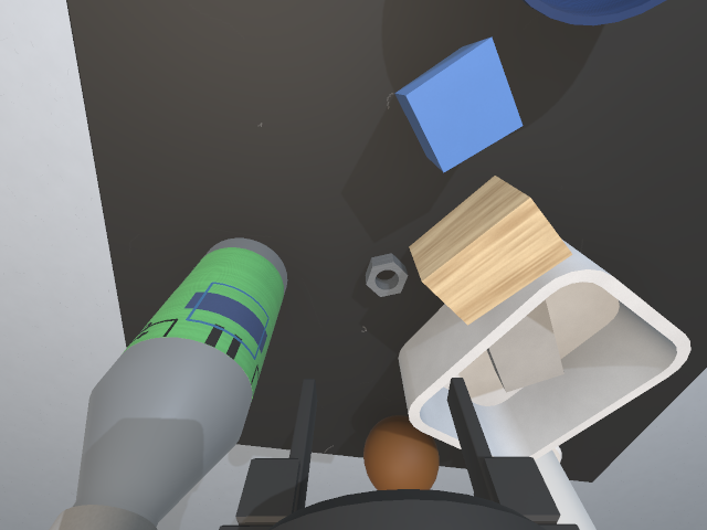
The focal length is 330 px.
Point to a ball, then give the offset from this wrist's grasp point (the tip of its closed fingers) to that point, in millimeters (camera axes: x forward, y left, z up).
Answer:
(400, 456), offset (125, -26, -102)

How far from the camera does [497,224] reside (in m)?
0.173

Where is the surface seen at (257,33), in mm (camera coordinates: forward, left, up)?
(169, 49, 120)

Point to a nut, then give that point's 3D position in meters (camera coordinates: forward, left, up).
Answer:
(386, 284), at (0.237, -0.024, -0.014)

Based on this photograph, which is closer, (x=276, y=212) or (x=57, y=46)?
(x=276, y=212)

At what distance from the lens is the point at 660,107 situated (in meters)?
0.188

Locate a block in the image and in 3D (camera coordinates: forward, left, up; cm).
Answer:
[487,250], at (18.0, -7.4, 0.8)

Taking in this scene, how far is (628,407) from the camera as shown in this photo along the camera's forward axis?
316 millimetres

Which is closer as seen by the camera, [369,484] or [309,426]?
[309,426]

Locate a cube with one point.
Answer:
(461, 105)

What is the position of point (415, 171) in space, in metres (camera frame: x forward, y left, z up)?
(0.204, -0.039, 0.058)

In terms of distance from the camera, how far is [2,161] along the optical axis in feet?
2.909

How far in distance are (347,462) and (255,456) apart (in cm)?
43.7

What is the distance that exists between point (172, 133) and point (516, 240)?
0.672 ft

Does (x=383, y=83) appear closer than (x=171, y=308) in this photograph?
No

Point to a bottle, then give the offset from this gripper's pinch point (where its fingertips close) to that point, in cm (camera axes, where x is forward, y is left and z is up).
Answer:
(178, 391), offset (-1.9, 7.7, 0.6)

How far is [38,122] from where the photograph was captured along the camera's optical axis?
0.840 m

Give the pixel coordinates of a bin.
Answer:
[588, 348]

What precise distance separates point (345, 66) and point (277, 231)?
107mm

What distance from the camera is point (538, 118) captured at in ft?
0.625

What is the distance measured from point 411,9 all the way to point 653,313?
217 millimetres

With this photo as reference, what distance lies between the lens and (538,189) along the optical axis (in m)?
0.211

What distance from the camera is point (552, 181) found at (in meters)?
0.208
